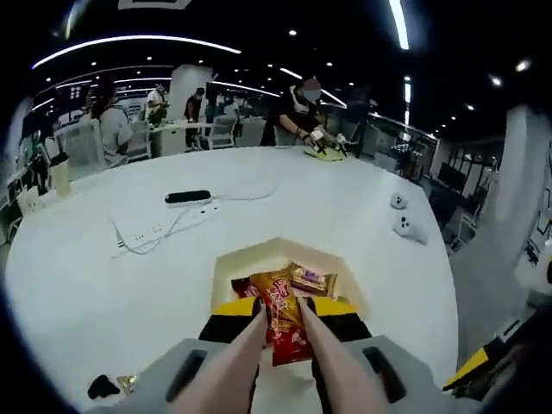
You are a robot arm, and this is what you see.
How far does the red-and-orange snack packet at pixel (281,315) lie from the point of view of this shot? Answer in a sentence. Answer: I'd say 11.4 cm.
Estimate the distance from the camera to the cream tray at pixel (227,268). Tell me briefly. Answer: 23.9 cm or so.
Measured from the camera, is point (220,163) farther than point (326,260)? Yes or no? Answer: Yes.
